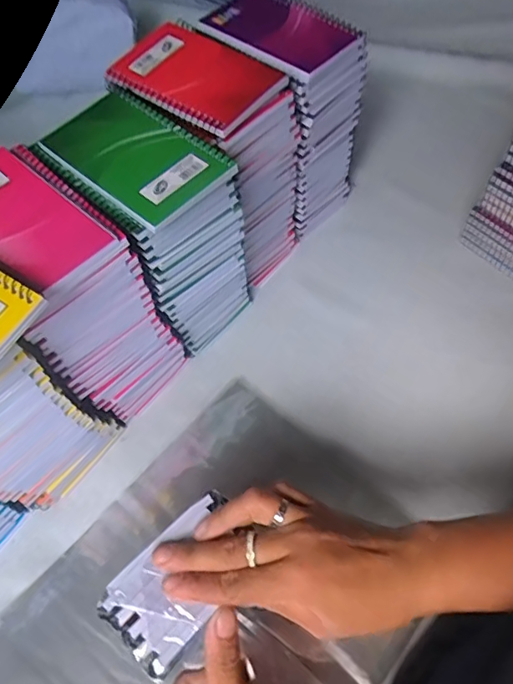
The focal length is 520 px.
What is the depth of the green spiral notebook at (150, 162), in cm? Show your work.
Opposite edges: (38, 142), (237, 170)
Real size ≈ 14.6 cm
Apparent size = sqrt((237 - 38)^2 + (170 - 142)^2) = 201 px
Distance = focal length * real size / apparent size = 520 * 14.6 / 201 = 37.8 cm
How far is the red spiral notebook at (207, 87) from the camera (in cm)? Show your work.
Opposite edges: (105, 76), (287, 84)
Real size ≈ 14.8 cm
Apparent size = sqrt((287 - 105)^2 + (84 - 76)^2) = 182 px
Distance = focal length * real size / apparent size = 520 * 14.8 / 182 = 42.3 cm
